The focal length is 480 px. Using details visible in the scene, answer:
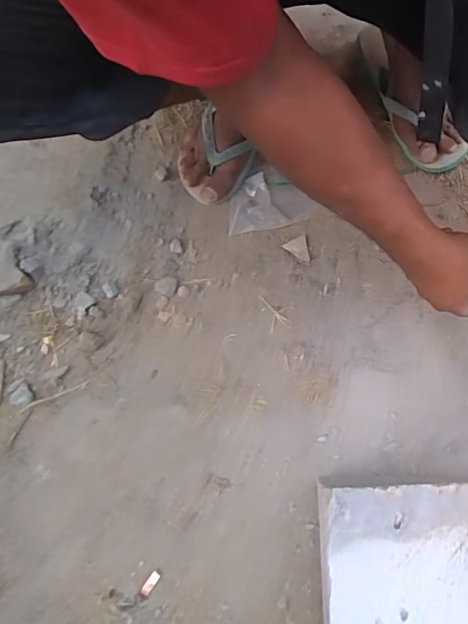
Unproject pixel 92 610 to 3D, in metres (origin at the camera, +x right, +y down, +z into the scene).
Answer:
(-0.140, 0.300, 0.562)

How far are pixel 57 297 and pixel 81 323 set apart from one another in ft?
0.165

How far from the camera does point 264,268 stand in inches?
26.06

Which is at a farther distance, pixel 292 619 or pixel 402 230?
pixel 292 619

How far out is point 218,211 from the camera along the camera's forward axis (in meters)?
0.695

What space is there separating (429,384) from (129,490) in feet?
1.197

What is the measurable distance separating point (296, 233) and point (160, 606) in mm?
458

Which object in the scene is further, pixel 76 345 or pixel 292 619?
pixel 76 345

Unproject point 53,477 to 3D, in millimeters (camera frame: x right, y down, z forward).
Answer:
(-196, 179, 598)

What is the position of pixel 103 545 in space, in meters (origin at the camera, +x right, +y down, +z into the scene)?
(-0.135, 0.245, 0.578)

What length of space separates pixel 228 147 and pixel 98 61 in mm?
290

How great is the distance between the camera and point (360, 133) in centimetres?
36.5

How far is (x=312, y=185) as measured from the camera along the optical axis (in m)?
0.378

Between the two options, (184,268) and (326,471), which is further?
(184,268)

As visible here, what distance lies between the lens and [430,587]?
0.432 meters

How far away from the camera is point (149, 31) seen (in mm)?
272

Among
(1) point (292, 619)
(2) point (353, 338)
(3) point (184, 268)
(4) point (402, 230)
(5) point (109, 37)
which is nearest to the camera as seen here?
(5) point (109, 37)

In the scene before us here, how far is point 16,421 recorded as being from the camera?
0.625 m

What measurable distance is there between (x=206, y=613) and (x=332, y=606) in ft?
0.537

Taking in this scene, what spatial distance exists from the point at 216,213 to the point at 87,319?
224 millimetres

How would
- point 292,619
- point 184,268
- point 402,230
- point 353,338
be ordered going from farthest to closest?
1. point 184,268
2. point 353,338
3. point 292,619
4. point 402,230

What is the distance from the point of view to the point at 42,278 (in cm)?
66.5

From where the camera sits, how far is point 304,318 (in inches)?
24.85
